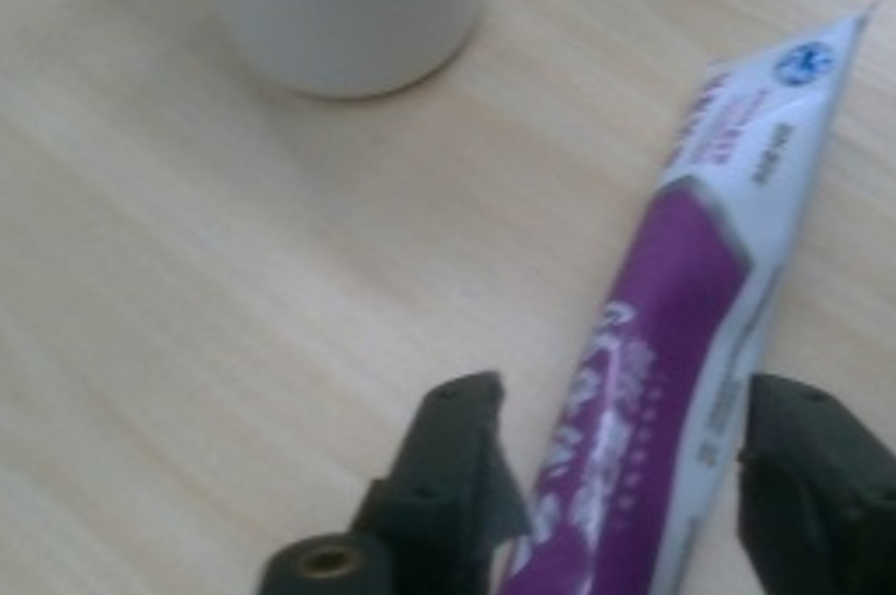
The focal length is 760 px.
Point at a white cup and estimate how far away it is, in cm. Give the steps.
Location: (344, 26)
Edge pixels: (229, 29), (470, 29)
Span in the image = 470 - 229 = 241 px
True span: about 6.1 cm
Distance = focal length * true span / span in the image = 760 * 6.1 / 241 = 19.2 cm
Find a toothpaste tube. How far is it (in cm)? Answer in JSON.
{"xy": [649, 421], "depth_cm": 14.4}
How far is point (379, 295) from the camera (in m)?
0.179
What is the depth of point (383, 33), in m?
0.181
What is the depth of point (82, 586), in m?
0.153
